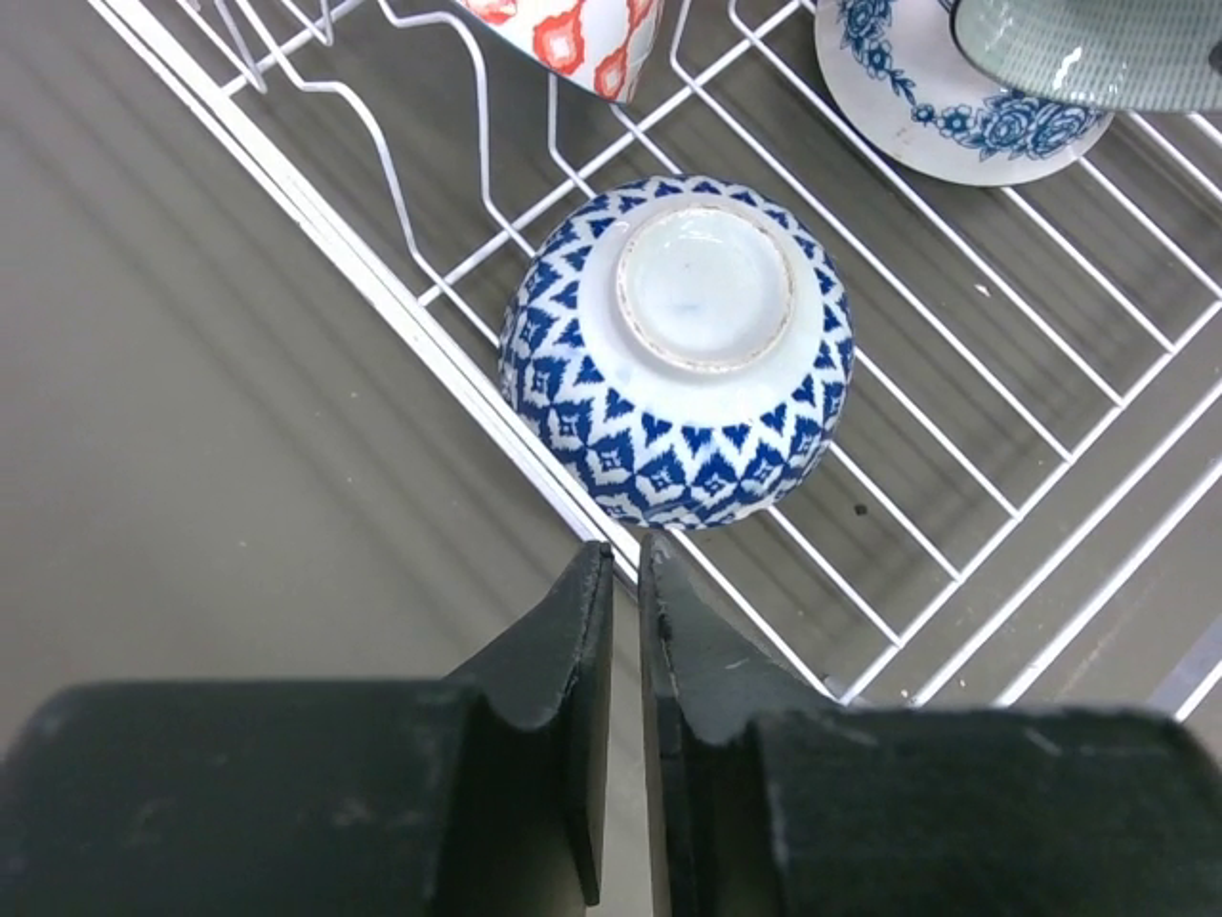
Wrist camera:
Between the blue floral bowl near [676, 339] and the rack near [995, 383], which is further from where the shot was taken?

rack

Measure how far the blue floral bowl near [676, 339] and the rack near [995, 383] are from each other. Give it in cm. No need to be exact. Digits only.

15

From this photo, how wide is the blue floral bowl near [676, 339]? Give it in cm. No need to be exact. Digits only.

10

